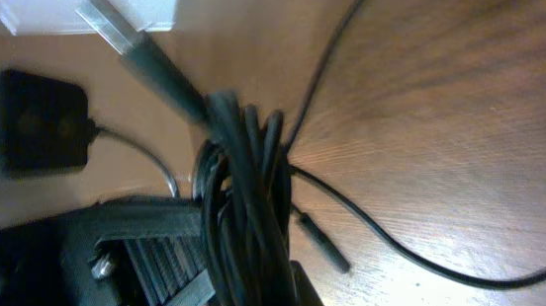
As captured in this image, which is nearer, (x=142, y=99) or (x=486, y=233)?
(x=486, y=233)

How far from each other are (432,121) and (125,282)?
164 millimetres

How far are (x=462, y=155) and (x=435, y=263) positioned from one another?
0.219 ft

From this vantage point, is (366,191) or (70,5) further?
(70,5)

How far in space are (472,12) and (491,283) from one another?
129 millimetres

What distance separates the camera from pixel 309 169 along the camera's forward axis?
0.997 feet

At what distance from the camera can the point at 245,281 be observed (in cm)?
7.6

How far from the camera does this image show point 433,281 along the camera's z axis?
0.184m

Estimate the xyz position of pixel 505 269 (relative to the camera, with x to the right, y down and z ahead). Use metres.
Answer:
(0.107, 0.054, 0.144)

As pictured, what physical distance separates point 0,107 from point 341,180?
21.2 centimetres

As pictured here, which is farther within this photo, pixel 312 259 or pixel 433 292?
pixel 312 259

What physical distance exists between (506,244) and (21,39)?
0.968 meters

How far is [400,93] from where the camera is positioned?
189 millimetres

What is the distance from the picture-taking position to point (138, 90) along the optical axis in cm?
83.9

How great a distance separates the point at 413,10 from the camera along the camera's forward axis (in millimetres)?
172

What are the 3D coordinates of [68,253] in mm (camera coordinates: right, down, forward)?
(-76, 37, 119)

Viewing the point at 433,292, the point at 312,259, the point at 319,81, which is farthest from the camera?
the point at 312,259

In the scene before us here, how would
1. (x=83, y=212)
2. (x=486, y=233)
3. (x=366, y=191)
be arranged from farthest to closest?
(x=366, y=191) > (x=486, y=233) > (x=83, y=212)

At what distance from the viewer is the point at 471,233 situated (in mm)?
158

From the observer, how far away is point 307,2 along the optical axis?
268 millimetres

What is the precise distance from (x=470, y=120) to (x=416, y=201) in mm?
59

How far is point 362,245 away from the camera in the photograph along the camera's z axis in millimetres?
243

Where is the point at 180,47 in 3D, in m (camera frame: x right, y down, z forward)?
(-0.245, -0.279, 0.855)
